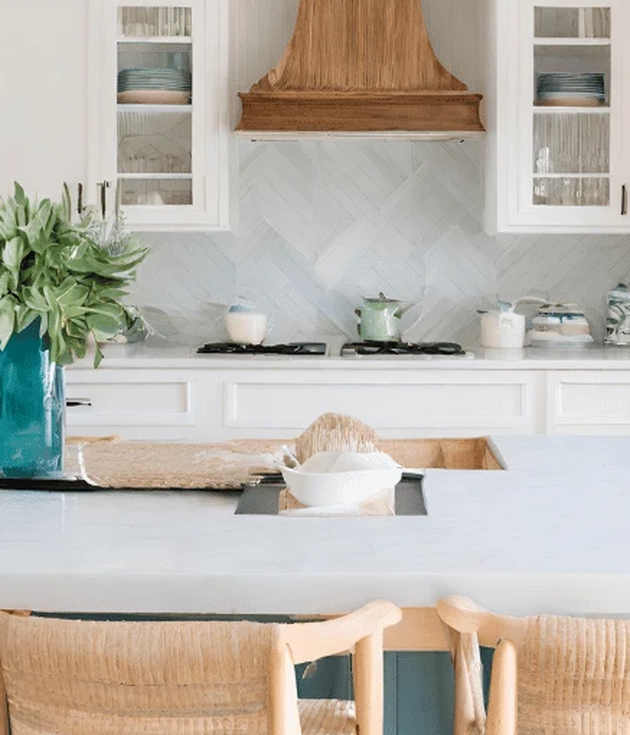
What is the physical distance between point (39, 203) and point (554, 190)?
2.29m

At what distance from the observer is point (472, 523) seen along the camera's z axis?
1703 mm

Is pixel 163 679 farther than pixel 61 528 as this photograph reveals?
No

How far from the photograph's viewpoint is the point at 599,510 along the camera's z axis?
5.84 ft

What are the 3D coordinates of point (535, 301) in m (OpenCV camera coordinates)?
(0.84, -0.25, 4.27)

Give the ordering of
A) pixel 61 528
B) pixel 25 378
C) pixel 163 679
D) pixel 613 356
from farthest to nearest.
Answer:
pixel 613 356 > pixel 25 378 > pixel 61 528 > pixel 163 679

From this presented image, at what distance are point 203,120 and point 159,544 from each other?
2.56m

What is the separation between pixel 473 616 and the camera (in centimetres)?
130

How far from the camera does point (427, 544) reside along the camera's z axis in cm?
159

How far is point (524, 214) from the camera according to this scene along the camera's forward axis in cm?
384

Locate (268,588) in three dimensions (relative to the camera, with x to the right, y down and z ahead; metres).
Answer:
(-0.06, 0.28, 1.45)

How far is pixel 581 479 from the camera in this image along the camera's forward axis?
202cm

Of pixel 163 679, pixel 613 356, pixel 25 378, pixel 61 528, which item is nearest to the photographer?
pixel 163 679

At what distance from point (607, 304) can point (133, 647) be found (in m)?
3.28

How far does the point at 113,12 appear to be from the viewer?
12.6 ft

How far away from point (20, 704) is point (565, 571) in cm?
69

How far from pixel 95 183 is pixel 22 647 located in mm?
2811

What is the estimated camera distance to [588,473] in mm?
2073

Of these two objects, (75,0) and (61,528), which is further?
(75,0)

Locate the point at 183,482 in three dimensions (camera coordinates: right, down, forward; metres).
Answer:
(-0.23, 0.20, 1.98)

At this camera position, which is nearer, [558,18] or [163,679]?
[163,679]

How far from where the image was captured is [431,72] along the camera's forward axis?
3910 millimetres

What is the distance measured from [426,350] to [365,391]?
0.27m
